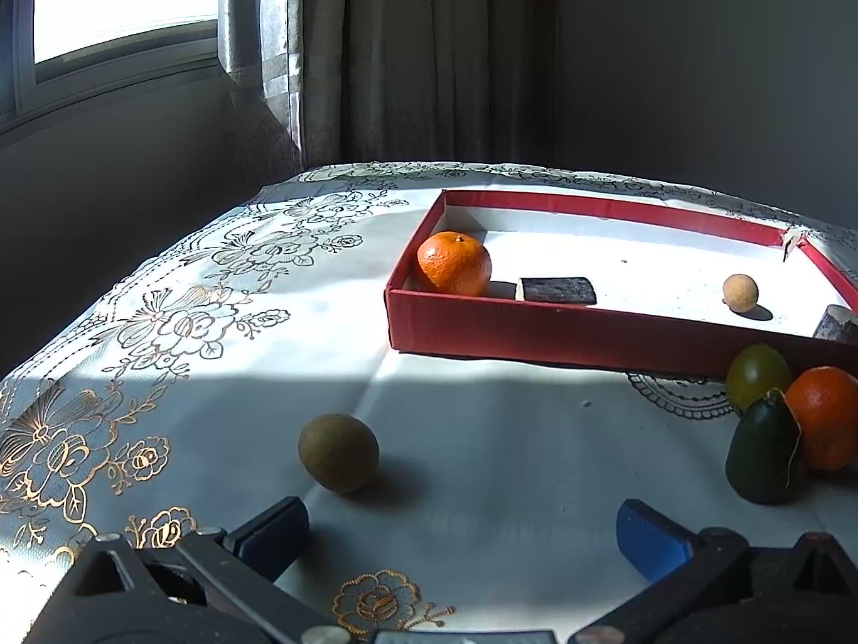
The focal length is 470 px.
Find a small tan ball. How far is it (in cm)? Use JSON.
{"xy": [740, 289], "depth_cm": 25.9}
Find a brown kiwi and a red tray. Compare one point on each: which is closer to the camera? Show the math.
Brown kiwi: at (339, 453), depth ≈ 15.1 cm
Red tray: at (602, 345), depth ≈ 21.2 cm
Depths: 15.1 < 21.2
Closer: brown kiwi
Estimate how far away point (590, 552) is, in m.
0.142
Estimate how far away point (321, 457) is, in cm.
15.1
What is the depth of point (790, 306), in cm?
28.3
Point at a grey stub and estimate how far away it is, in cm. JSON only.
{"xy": [842, 324], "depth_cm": 21.0}
